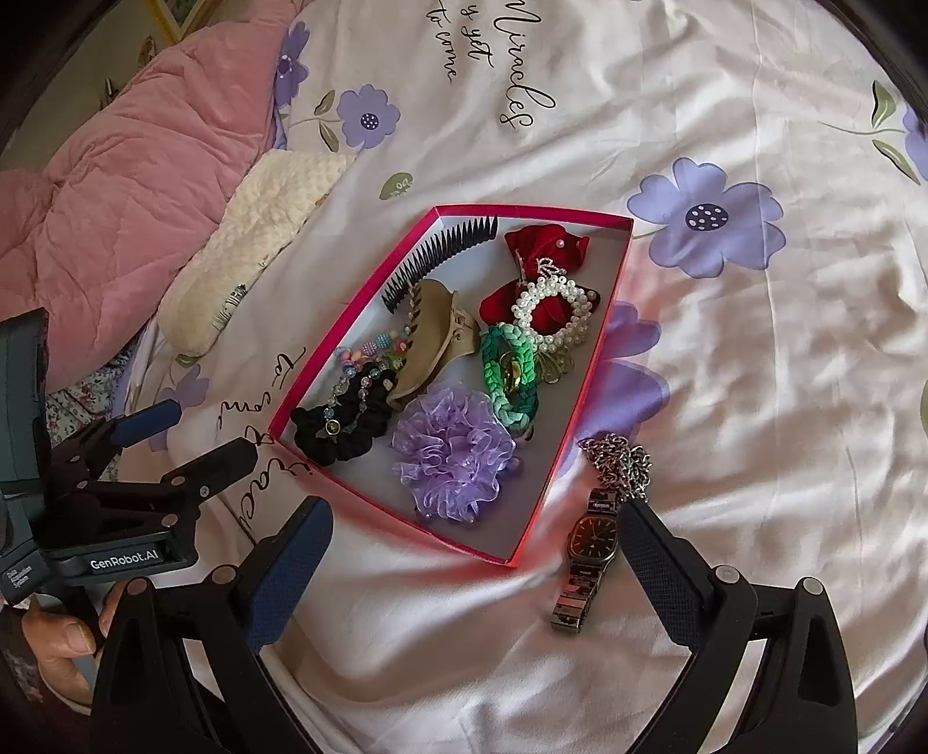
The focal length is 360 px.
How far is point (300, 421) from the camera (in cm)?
23.8
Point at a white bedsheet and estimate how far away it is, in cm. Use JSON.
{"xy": [427, 648], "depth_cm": 15.1}
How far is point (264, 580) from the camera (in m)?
0.065
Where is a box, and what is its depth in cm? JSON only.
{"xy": [478, 271], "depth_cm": 30.9}
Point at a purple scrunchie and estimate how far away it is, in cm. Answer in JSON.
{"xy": [449, 438], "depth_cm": 20.5}
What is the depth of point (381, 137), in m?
0.494
